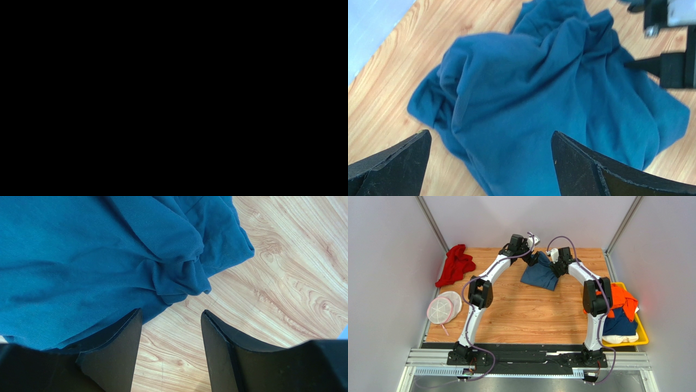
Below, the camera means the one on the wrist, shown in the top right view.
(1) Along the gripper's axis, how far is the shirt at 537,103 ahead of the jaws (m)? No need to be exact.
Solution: about 0.07 m
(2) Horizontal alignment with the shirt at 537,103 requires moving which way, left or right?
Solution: right
